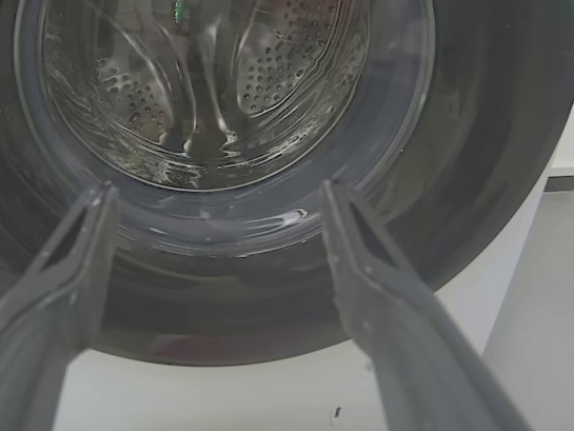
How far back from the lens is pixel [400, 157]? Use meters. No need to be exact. 0.42 m
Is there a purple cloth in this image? no
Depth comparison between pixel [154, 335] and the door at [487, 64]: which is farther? pixel [154, 335]
